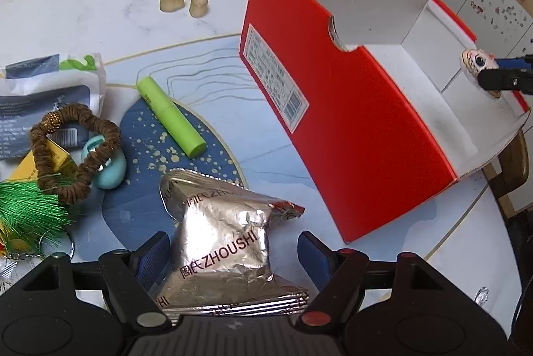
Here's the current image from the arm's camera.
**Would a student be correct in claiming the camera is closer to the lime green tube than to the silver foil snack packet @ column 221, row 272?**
No

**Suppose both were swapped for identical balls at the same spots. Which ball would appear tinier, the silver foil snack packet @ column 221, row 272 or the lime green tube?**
The lime green tube

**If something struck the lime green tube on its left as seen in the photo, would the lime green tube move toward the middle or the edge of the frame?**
The middle

